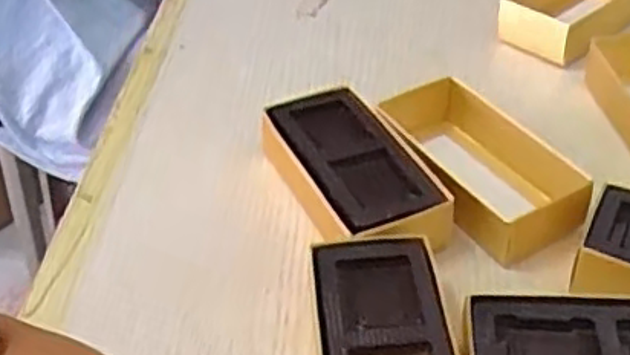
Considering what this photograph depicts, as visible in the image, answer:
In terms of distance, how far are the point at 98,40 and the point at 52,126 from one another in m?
0.102

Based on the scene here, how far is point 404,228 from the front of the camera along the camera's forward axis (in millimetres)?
409

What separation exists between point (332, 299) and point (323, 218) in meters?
0.095

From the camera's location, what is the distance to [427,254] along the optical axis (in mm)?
396

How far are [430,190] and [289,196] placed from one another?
0.084 meters

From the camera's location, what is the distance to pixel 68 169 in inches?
37.20

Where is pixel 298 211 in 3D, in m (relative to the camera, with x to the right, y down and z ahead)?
(-0.008, 0.018, 0.462)

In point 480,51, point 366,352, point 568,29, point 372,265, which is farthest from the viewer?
point 480,51

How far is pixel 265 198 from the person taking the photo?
478 millimetres

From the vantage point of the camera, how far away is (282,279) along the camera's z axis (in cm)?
43.4

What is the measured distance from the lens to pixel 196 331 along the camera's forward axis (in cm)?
41.5

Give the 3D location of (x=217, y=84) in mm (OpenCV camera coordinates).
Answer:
(-62, -59, 561)

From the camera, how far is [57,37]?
91.3 centimetres

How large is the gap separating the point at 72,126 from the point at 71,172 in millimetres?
54

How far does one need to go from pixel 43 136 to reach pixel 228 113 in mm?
465

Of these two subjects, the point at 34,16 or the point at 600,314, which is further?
the point at 34,16

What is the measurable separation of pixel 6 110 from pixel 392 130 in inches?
23.56

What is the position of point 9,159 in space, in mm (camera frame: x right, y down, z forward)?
(-391, -23, 1143)

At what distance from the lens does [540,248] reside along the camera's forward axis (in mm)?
429

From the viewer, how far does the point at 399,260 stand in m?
0.397

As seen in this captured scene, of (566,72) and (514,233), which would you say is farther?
(566,72)

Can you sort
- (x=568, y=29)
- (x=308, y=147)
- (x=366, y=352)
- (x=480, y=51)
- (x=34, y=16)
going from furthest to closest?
(x=34, y=16) > (x=480, y=51) > (x=568, y=29) > (x=308, y=147) > (x=366, y=352)

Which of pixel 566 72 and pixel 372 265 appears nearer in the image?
pixel 372 265
